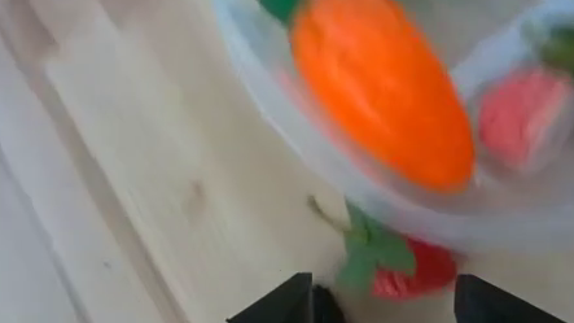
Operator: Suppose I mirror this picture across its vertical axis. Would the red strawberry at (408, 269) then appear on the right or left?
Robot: left
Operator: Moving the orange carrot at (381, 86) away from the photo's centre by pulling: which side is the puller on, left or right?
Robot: right
